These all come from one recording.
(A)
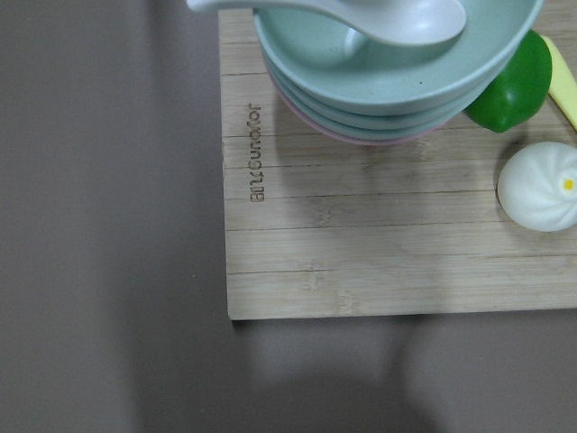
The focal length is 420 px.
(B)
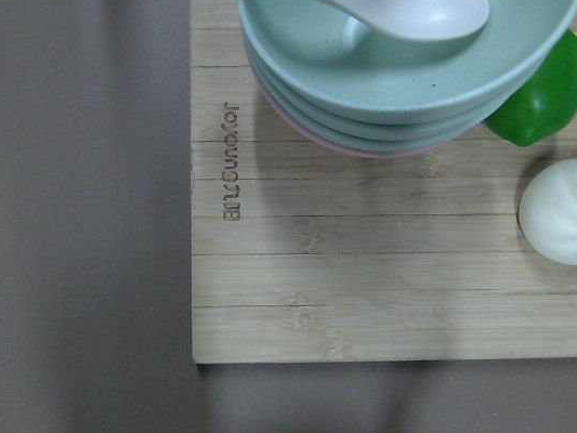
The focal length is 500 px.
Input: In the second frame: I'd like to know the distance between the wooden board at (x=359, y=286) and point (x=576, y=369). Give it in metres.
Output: 0.148
